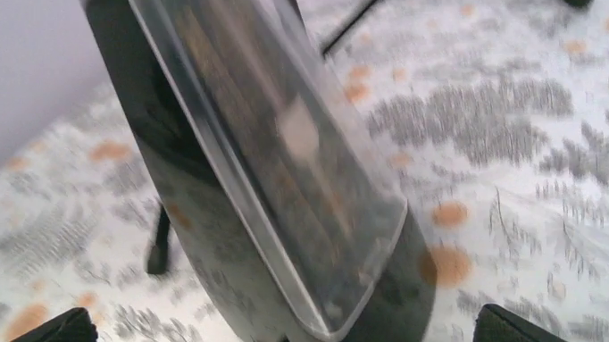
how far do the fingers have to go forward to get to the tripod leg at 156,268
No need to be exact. 17 cm
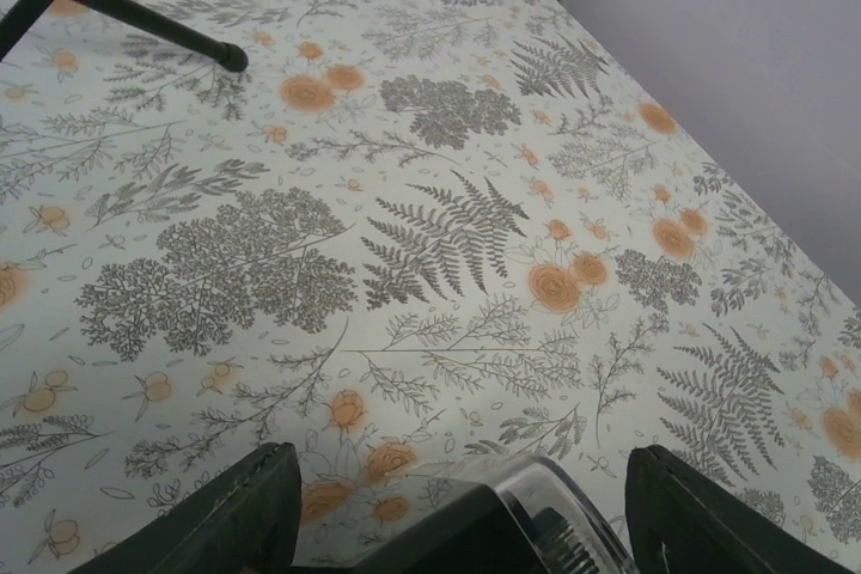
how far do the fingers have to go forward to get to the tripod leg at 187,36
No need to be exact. 28 cm
